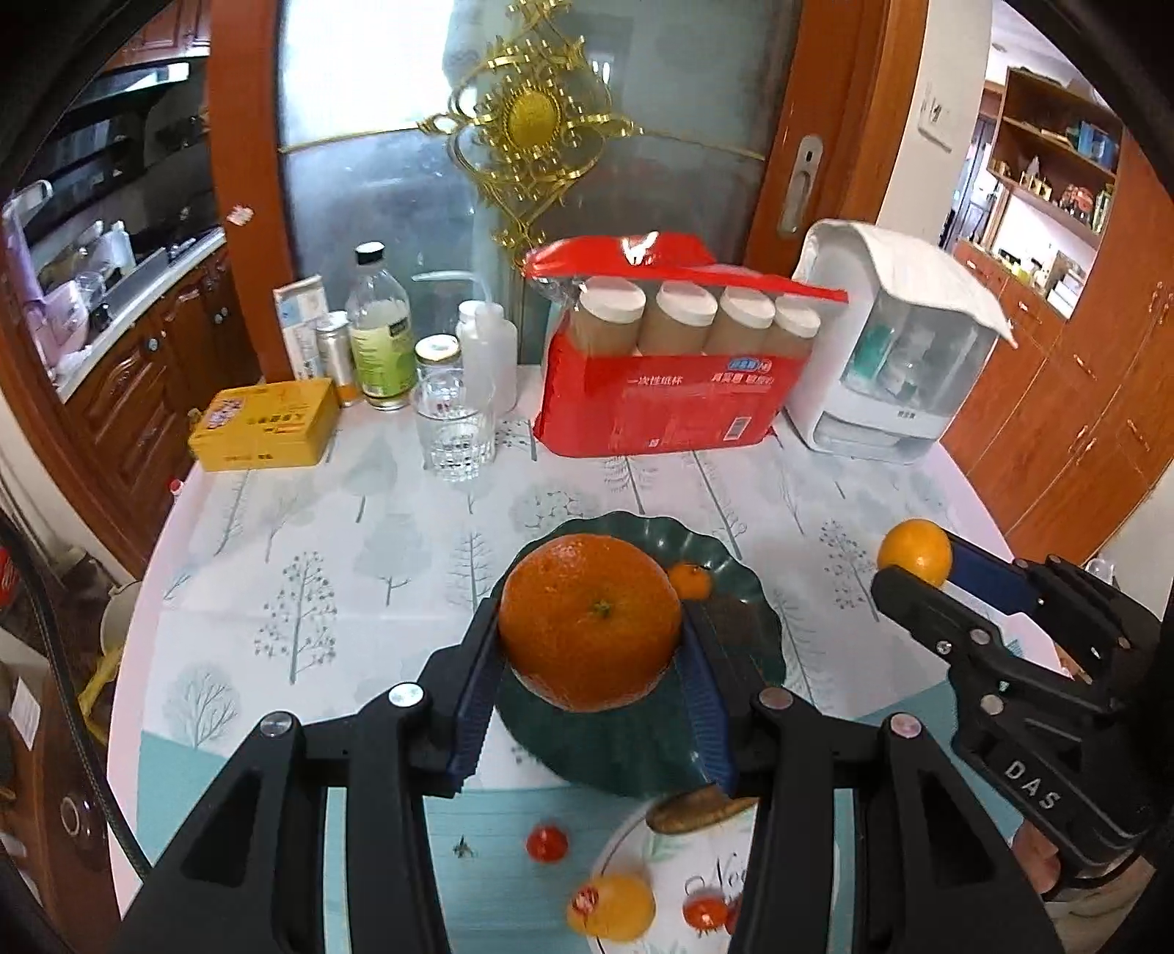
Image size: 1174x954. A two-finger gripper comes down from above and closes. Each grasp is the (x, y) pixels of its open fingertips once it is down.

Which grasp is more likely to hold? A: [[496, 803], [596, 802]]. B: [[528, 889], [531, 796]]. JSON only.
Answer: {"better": "B", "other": "misses"}

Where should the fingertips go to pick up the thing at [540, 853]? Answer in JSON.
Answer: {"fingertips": [[513, 854], [580, 832]]}

